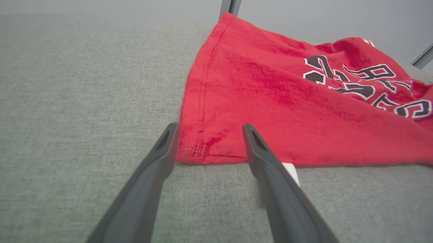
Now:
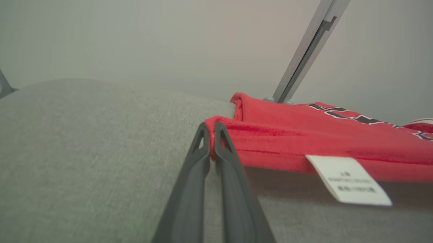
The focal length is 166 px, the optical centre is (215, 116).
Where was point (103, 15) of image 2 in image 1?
out of view
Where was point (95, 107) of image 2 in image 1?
[38, 19]
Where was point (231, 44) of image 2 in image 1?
out of view
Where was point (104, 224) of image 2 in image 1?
[48, 55]
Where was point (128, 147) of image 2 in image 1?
[64, 31]
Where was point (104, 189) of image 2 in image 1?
[47, 45]
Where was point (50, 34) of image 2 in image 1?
out of view
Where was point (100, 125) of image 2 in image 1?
[43, 25]
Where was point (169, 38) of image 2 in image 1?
out of view
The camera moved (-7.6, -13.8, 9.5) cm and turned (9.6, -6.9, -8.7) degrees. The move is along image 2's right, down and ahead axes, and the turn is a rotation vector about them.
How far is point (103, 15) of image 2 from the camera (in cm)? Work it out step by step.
Match in image 1: out of view, so can't triangulate
Depth ≈ 43.5 cm
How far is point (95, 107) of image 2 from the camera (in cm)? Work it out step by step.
Match in image 1: (38, 19)
Lens distortion: too large to triangulate
Depth ≈ 20.9 cm
